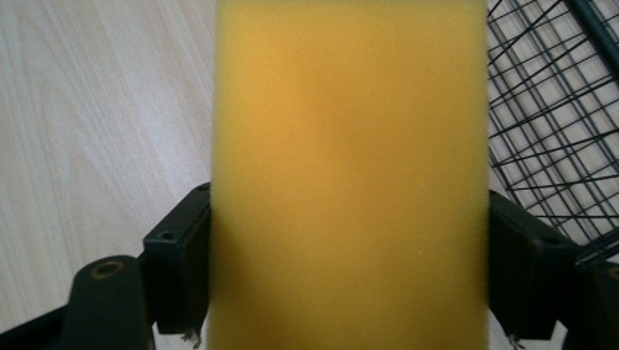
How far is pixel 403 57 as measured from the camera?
68mm

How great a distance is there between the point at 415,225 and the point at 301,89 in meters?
0.038

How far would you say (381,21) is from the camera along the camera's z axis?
0.220ft

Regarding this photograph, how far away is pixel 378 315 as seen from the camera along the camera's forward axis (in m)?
0.069

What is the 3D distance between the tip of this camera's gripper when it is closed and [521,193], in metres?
0.105

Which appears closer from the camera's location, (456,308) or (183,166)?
(456,308)

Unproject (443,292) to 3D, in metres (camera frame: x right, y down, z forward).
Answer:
(0.030, 0.026, 0.070)

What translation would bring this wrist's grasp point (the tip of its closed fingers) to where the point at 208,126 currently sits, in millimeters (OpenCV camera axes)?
(-60, -31, 48)

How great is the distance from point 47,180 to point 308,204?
0.157 meters

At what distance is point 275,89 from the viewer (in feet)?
0.225

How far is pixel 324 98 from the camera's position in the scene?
6.8 centimetres

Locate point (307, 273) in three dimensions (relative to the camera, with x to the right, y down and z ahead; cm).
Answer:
(0.0, 2.2, 7.0)

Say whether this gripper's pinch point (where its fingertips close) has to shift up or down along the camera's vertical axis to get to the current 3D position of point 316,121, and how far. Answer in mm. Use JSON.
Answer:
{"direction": "up", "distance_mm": 18}

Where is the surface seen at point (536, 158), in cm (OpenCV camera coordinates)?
(11.4, -0.8, 15.8)

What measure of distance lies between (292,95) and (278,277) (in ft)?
0.132

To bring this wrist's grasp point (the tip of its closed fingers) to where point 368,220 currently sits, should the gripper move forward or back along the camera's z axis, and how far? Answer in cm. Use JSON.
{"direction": "back", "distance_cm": 4.4}

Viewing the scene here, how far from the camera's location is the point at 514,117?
159 millimetres

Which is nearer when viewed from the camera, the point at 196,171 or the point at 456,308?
the point at 456,308

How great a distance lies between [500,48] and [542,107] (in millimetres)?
37

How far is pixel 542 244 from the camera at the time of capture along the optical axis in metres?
0.060

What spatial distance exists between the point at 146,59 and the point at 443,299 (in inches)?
6.83

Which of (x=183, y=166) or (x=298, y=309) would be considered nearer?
(x=298, y=309)

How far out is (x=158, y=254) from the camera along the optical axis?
63 mm

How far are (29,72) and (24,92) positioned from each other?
1.1 cm

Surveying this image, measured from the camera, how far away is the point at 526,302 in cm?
6.4
